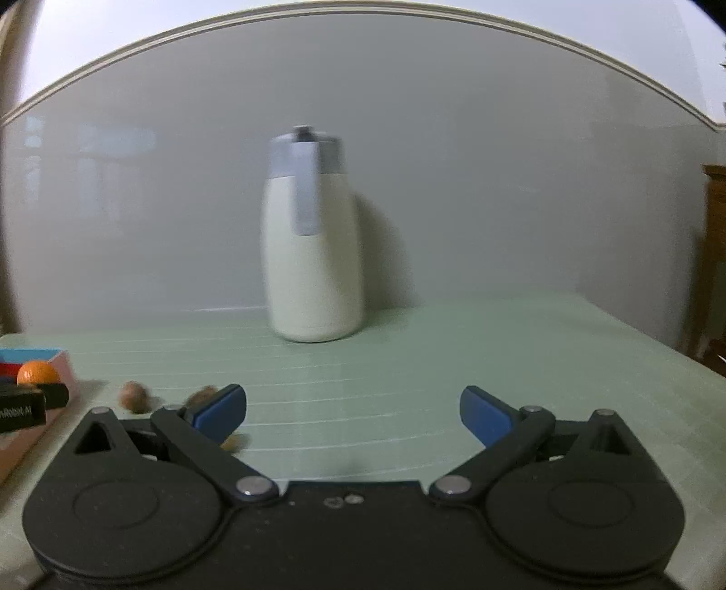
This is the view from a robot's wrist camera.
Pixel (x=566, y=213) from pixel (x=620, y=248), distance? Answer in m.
0.185 meters
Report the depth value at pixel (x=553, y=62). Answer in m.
0.444 meters
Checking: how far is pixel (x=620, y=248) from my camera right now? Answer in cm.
56.0 centimeters
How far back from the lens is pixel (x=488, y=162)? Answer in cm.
50.0 centimeters
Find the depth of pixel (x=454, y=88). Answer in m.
0.461 meters
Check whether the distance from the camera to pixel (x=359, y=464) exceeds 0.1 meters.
yes
